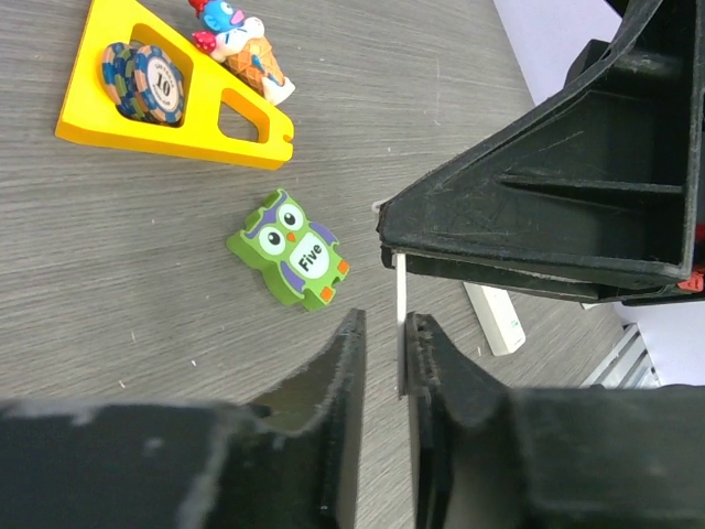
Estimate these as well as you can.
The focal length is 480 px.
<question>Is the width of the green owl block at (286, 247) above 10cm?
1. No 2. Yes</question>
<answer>1</answer>
